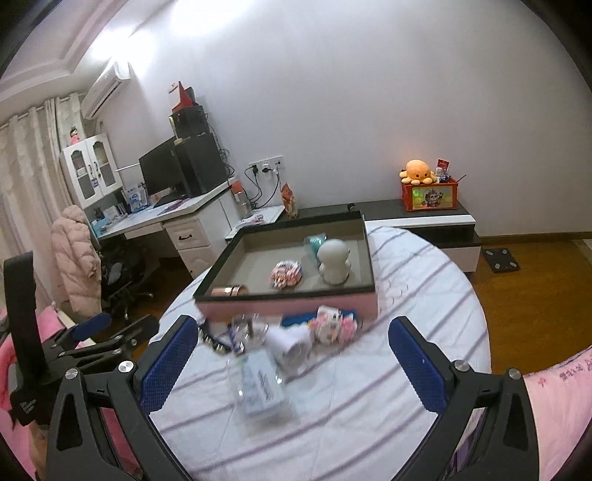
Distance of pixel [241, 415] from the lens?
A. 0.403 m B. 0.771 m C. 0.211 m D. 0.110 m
C. 0.211 m

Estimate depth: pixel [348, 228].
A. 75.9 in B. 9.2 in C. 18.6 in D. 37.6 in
C. 18.6 in

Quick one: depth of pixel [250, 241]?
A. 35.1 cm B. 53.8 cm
B. 53.8 cm

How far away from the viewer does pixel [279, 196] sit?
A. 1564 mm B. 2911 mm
A. 1564 mm

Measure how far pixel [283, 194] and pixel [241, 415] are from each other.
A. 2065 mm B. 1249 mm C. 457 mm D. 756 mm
B. 1249 mm

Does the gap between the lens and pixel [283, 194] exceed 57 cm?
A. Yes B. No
A. Yes

